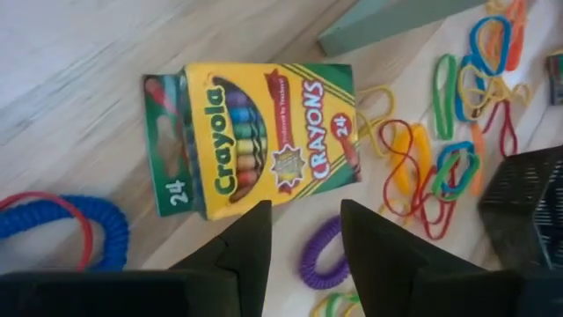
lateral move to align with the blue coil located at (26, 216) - 0.11 metres left.
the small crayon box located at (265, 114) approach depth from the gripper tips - 0.04 metres.
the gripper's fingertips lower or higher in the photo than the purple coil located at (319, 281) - Higher.
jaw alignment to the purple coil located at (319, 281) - 0.01 metres right; 0.09 metres down.
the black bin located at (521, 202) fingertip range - 0.27 metres.
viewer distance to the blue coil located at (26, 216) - 0.11 metres.
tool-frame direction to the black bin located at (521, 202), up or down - Down.
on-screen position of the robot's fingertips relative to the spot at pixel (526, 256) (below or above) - Above.
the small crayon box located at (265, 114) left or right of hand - Left.
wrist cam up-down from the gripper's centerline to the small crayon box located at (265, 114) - 0.03 metres up.
